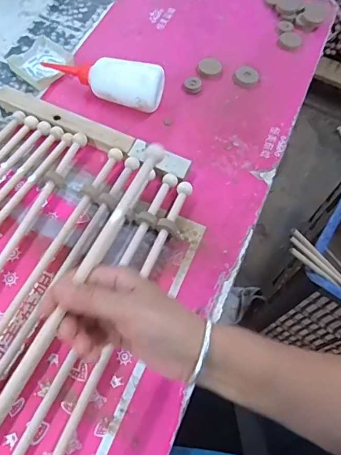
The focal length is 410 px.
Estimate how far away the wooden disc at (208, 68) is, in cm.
62.4
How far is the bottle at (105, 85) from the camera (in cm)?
57.2
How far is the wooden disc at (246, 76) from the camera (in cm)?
62.1
